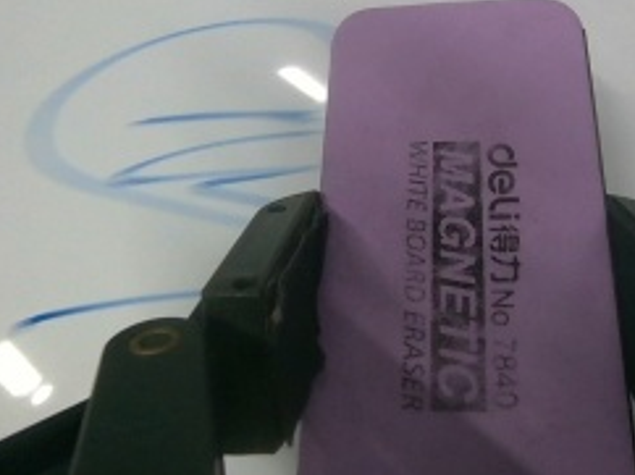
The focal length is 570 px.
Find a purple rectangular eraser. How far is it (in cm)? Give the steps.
Location: (468, 418)
Edge pixels: (326, 262), (610, 262)
Size in pixels = 610 - 326 = 284 px
Physical size ~ 4.1 cm
Depth = focal length * physical size / size in pixels = 570 * 4.1 / 284 = 8.2 cm
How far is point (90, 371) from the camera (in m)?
0.121
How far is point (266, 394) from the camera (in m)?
0.069
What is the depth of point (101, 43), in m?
0.153
